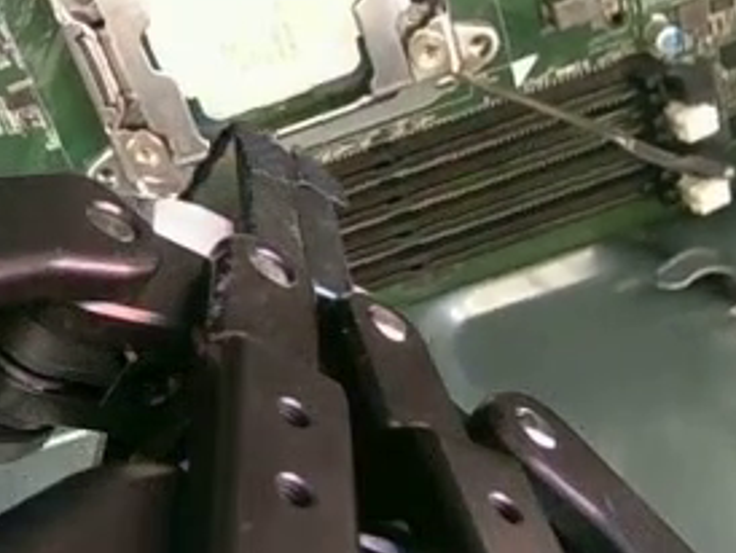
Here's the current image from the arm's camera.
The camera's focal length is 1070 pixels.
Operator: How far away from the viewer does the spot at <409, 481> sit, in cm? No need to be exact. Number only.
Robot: 10
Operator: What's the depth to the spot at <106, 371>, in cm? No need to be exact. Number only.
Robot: 11
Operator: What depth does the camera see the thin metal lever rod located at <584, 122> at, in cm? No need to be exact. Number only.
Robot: 27
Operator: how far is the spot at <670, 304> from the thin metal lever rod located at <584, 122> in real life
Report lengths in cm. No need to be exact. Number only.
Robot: 5
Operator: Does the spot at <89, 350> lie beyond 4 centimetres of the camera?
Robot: yes
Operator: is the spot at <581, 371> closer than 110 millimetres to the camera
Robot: no
